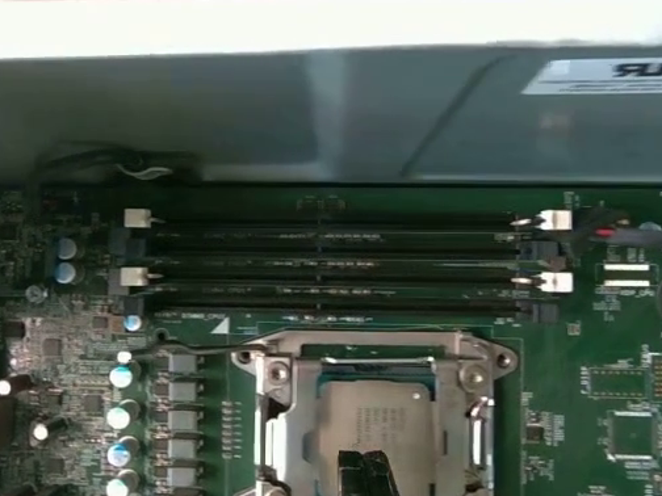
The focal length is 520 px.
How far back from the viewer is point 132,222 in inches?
6.93

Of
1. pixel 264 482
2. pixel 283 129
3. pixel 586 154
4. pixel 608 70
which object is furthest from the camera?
pixel 264 482

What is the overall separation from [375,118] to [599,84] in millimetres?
43

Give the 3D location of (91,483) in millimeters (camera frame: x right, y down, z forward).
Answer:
(-91, 89, 193)

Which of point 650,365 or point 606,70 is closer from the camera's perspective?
point 606,70

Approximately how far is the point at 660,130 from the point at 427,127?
0.172 feet

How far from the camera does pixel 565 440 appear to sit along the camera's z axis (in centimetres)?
19.3

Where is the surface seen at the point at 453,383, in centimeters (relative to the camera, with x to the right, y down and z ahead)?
(4.3, 4.7, 18.6)

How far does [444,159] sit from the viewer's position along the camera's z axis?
158 millimetres

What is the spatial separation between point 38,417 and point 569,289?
0.20 metres

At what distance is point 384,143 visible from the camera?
0.14 metres

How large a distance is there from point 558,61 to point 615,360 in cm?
14.9

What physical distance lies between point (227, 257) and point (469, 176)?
0.09 meters

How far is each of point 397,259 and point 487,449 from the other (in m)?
0.07

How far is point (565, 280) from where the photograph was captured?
0.574 ft

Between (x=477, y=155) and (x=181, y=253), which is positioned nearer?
(x=477, y=155)

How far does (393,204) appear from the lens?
194 mm

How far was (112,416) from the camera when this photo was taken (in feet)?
0.61

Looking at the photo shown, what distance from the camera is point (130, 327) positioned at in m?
0.19

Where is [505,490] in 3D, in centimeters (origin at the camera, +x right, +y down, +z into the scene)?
(6.2, 8.7, 19.2)

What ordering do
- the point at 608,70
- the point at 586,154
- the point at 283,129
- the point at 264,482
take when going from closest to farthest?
the point at 608,70 → the point at 283,129 → the point at 586,154 → the point at 264,482

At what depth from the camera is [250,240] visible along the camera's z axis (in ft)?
0.63

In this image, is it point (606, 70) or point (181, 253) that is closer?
point (606, 70)
